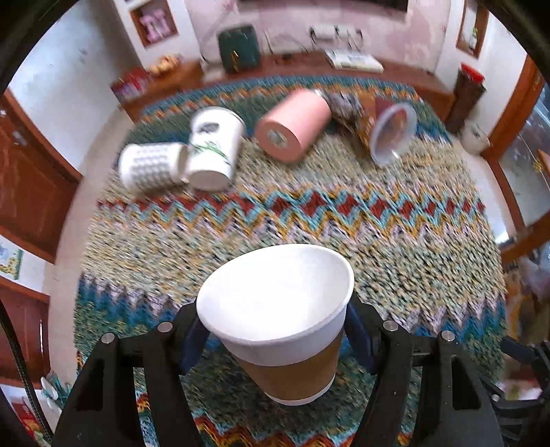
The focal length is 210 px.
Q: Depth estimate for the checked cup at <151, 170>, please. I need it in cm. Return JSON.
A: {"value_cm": 21.9}
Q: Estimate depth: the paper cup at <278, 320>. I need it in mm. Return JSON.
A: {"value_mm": 73}
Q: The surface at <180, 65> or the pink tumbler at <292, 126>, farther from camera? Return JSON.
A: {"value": "surface at <180, 65>"}
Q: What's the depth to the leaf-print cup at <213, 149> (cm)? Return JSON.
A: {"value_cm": 20.4}
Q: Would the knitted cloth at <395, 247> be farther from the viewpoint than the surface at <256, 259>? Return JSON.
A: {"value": true}
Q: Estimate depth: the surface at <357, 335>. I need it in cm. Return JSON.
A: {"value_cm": 7.8}
